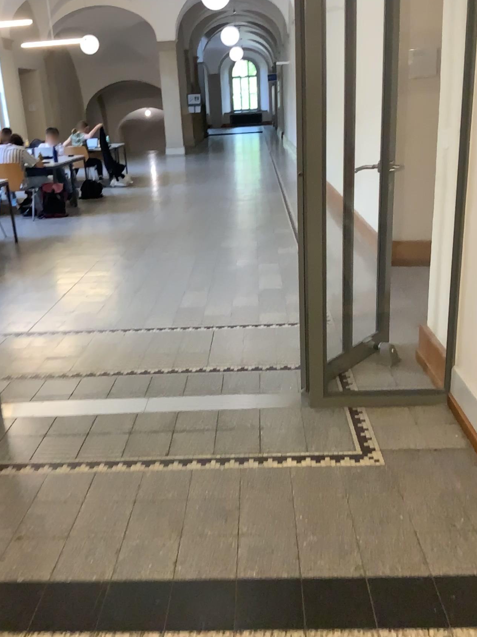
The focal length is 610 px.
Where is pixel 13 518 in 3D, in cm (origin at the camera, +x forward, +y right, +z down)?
(225, -83, 74)

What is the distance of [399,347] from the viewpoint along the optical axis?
3.48 m

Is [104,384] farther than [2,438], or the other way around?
[104,384]

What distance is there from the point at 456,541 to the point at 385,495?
308mm

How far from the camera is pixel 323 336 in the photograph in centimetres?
291

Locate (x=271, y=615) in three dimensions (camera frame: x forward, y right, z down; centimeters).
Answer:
(179, 10, 86)

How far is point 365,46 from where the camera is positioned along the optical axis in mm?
3429

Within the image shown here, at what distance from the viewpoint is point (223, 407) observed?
9.82 feet

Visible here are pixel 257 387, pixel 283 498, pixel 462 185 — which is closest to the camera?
pixel 283 498

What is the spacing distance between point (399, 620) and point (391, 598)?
8 centimetres

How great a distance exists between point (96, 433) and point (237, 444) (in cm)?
68

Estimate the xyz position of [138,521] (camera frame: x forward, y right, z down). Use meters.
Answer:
(2.21, -0.36, 0.73)

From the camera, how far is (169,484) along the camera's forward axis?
7.93 ft

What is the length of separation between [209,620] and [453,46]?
229cm

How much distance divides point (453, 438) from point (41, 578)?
1.71 m

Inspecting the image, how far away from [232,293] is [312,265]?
6.43 ft

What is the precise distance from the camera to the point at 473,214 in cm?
254

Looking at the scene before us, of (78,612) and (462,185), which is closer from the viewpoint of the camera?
(78,612)

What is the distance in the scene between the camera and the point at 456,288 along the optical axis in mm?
2801

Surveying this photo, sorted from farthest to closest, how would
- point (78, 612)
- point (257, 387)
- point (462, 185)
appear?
point (257, 387), point (462, 185), point (78, 612)

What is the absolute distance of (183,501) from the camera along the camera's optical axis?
7.59ft

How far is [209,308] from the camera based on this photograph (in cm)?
442
